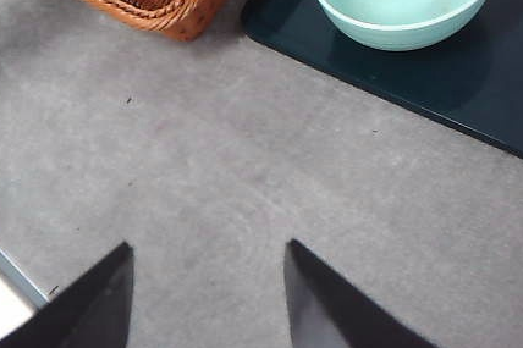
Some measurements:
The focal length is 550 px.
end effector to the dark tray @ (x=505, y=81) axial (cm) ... 24.0
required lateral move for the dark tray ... right
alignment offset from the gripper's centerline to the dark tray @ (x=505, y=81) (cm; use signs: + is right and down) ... [19.2, 2.9]
